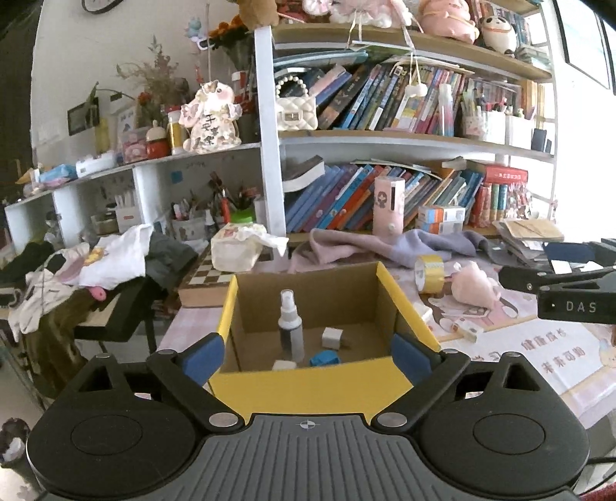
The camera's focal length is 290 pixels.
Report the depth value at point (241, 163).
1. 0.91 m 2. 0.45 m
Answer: 1.
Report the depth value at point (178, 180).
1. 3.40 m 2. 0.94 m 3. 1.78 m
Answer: 2.
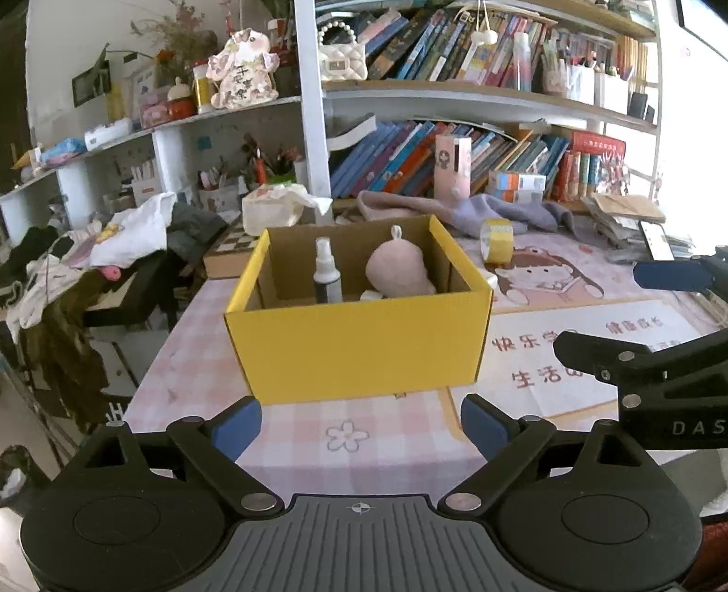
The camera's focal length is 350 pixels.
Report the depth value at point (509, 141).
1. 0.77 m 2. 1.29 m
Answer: 1.
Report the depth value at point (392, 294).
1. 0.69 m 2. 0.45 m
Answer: 2.
